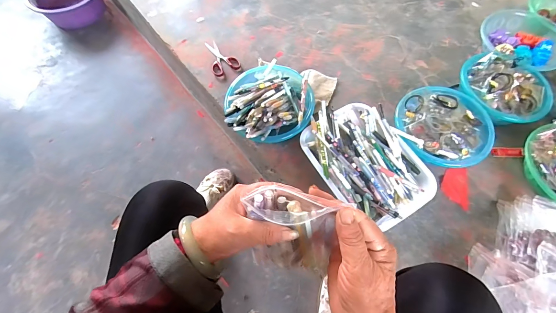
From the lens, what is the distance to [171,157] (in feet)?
2.993

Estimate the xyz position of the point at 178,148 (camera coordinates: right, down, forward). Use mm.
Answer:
(-334, -26, 928)

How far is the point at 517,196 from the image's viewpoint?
0.650m

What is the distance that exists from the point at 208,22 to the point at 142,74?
336mm

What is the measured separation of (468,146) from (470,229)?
0.633 ft

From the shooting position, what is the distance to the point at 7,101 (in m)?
0.975

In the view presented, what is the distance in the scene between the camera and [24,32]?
106.0 centimetres

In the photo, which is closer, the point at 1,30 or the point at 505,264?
the point at 505,264

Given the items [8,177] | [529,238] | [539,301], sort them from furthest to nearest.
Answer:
[8,177]
[529,238]
[539,301]

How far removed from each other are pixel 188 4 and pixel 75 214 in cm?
77.4

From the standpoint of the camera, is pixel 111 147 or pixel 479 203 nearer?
pixel 479 203

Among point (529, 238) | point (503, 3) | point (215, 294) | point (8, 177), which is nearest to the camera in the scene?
point (215, 294)

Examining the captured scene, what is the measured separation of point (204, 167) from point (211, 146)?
0.082 meters

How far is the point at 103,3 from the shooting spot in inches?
45.54

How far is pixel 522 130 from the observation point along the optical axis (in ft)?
2.549

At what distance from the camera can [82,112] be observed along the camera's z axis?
3.238 ft

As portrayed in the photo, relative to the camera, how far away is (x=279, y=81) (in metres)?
0.717

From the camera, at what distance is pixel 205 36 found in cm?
90.3

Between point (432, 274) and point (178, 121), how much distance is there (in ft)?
2.837

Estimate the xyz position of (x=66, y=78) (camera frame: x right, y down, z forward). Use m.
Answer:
(-0.779, -0.289, 1.023)

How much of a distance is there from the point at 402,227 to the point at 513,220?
0.244 m

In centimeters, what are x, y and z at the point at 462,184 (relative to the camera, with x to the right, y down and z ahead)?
(45.6, 6.9, 68.4)

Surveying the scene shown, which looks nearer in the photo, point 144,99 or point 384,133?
point 384,133
